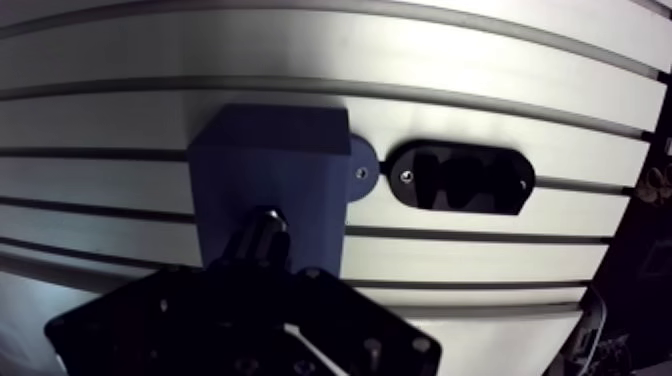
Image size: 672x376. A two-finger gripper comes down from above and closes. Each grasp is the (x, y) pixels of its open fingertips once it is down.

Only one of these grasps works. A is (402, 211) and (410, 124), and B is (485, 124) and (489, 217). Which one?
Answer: B

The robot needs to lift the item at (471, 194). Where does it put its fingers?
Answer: [[450, 116], [453, 219]]

